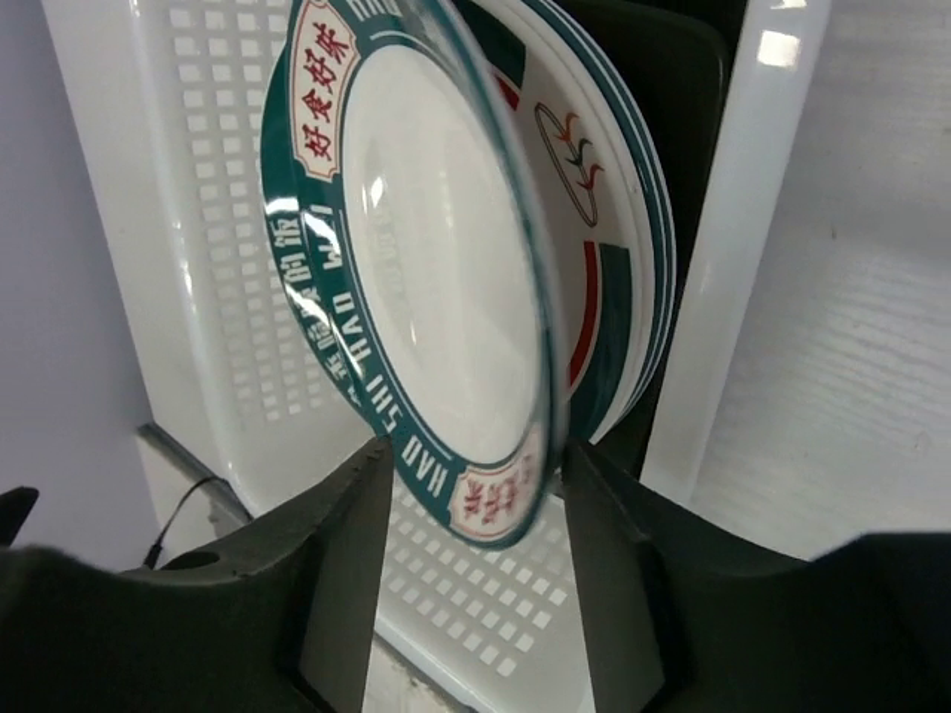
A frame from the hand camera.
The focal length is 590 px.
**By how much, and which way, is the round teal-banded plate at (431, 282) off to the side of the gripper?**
Left by 1.9 cm

